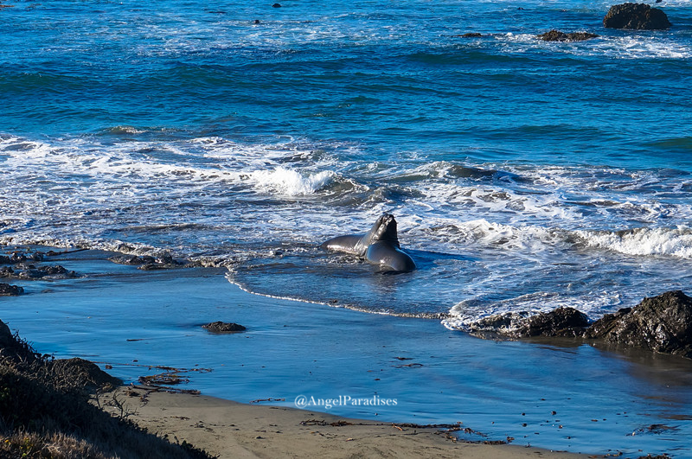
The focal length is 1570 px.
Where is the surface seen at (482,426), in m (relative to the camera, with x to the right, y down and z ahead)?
(0.87, 1.26, 10.00)

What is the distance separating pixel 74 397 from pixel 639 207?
65.9 ft

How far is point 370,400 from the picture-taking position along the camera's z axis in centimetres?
1108

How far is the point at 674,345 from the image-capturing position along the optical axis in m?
14.1

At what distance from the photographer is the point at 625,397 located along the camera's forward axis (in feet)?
38.4

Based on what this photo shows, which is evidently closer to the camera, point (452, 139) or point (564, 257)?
point (564, 257)

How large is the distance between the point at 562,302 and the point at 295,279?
12.9ft

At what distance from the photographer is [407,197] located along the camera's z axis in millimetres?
29672

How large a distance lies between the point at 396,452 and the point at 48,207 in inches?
761

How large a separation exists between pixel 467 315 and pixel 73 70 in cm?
4167

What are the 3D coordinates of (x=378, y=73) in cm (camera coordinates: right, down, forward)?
(114, -552, 5534)

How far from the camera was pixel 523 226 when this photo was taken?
25.1 meters

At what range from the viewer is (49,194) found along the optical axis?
29422 millimetres

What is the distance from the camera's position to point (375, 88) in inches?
2037

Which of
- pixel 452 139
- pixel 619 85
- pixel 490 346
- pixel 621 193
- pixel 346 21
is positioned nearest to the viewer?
pixel 490 346

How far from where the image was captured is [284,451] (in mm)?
8977

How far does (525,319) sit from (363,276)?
5109 millimetres

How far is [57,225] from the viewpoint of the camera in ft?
82.8

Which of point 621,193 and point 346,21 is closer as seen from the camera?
point 621,193

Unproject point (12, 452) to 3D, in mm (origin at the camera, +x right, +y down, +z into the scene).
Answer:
(-1426, 955, 6715)

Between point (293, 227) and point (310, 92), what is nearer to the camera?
point (293, 227)

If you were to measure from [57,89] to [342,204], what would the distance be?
82.3 feet

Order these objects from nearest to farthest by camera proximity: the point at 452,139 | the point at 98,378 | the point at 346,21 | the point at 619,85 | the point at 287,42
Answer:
the point at 98,378 < the point at 452,139 < the point at 619,85 < the point at 287,42 < the point at 346,21
